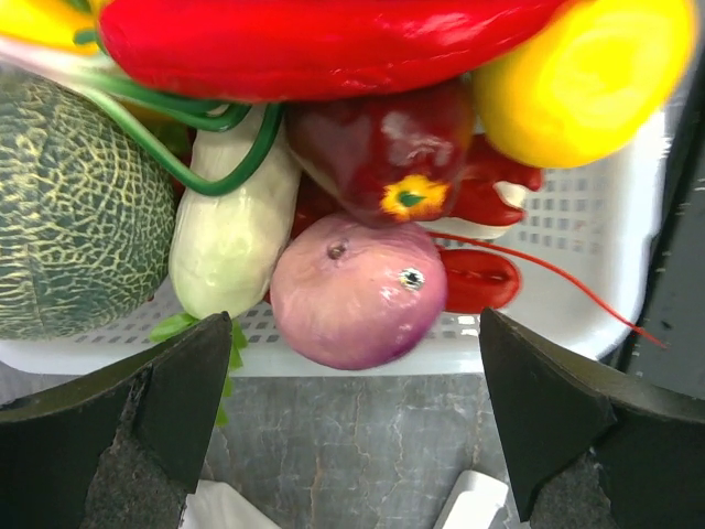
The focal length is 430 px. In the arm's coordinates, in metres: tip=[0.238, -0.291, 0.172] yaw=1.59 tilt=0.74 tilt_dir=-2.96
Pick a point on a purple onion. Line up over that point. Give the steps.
Purple onion: at (358, 292)
Spot straight below the gripper: (361, 308)
Gap right in the image ≈ -0.001 m
Gap up in the image ≈ 0.005 m
Image right, in the arm's axes = (cos(yaw), sin(yaw)) = (cos(1.59), sin(1.59)) = (-0.019, 1.000)
Image up, in the arm's axes = (-sin(yaw), cos(yaw)) = (-1.000, -0.019)
Move = gap right × image right + gap up × image up = -0.001 × (-0.019, 1.000) + 0.005 × (-1.000, -0.019) = (-0.005, -0.001) m
New position = tip + move = (0.238, -0.291) + (-0.005, -0.001) = (0.233, -0.292) m
Length of the move = √((-0.005)² + (-0.001)²) = 0.005 m
Lined up to begin with (within 0.02 m)? 0.005 < 0.02, so yes
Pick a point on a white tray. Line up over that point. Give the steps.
White tray: at (600, 237)
Spot straight below the gripper: (361, 308)
Gap right in the image ≈ 0.104 m
Gap up in the image ≈ 0.023 m
Image right, in the arm's axes = (cos(yaw), sin(yaw)) = (cos(1.59), sin(1.59)) = (-0.019, 1.000)
Image up, in the arm's axes = (-sin(yaw), cos(yaw)) = (-1.000, -0.019)
Move = gap right × image right + gap up × image up = 0.104 × (-0.019, 1.000) + 0.023 × (-1.000, -0.019) = (-0.025, 0.104) m
New position = tip + move = (0.238, -0.291) + (-0.025, 0.104) = (0.213, -0.187) m
Length of the move = √((-0.025)² + 0.104²) = 0.107 m
Lined up to begin with (within 0.02 m)? 0.107 ≥ 0.02, so no
